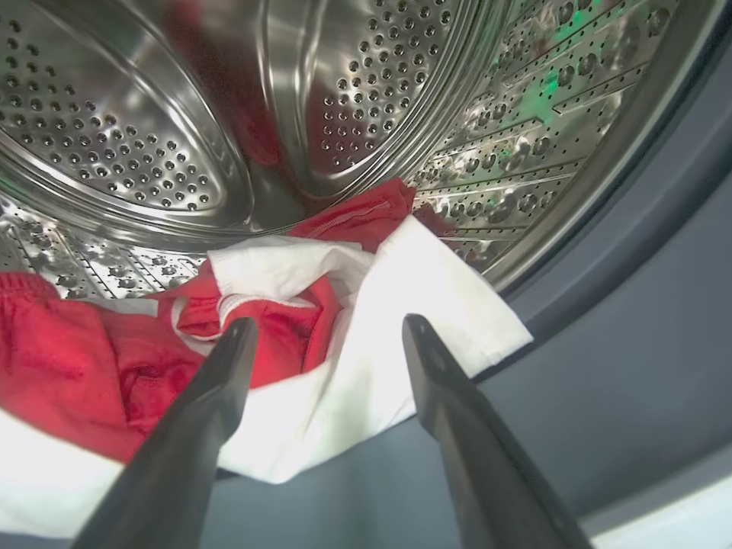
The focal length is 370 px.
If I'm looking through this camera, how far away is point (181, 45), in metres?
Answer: roughly 0.30 metres
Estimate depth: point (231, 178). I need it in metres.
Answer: roughly 0.39 metres
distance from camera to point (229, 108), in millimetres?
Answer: roughly 349 millimetres
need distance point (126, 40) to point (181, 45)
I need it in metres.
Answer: roughly 0.04 metres
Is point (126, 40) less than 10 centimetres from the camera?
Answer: no
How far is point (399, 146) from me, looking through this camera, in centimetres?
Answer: roughly 41 centimetres
